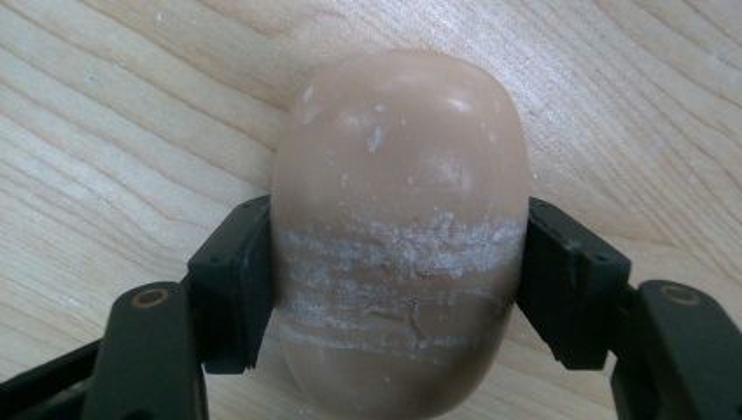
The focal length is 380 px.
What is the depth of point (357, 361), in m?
0.077
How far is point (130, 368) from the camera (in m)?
0.050
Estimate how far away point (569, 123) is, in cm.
9.1
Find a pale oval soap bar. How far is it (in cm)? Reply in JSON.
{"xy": [399, 198], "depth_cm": 6.7}
